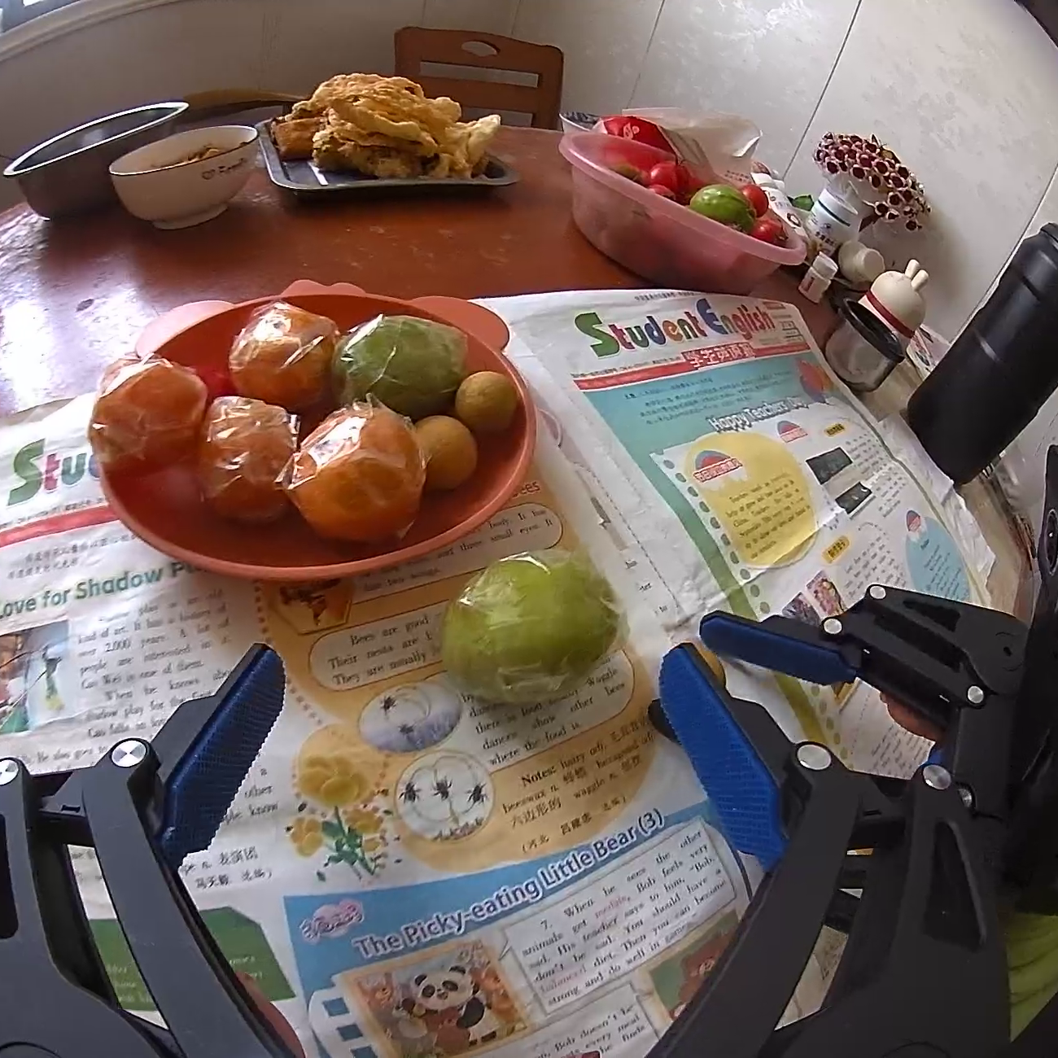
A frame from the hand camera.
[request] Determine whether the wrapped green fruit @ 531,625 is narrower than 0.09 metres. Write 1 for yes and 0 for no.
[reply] 1
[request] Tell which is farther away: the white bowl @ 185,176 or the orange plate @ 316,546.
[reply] The white bowl, by depth.
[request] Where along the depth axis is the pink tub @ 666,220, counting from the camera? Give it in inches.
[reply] I'd estimate 10.2 inches.
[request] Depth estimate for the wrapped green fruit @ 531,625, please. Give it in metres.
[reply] Looks like 0.121 metres.
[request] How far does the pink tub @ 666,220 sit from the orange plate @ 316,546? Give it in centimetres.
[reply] Estimated: 28.3 centimetres.
